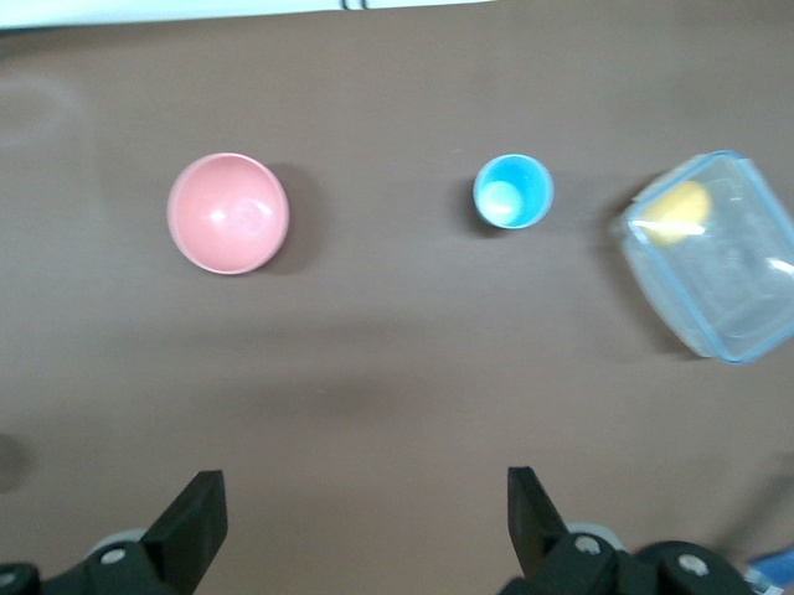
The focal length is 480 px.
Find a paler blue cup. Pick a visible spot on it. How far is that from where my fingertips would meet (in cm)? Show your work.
Where the fingertips would meet: at (368, 474), depth ≈ 16.4 cm
Paler blue cup: at (514, 186), depth ≈ 55.8 cm
Ahead = object depth - fingertip depth = 55.8 - 16.4 = 39.4 cm
Right of the fingertips ≈ 14.4 cm
Down from the fingertips ≈ -19.1 cm
Distance = √(ahead² + right² + down²) = √(39.4² + 14.4² + (-19.1)²) = 46.1 cm
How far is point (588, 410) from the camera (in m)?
0.575
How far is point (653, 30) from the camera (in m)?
0.548
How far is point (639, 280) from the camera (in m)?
0.516
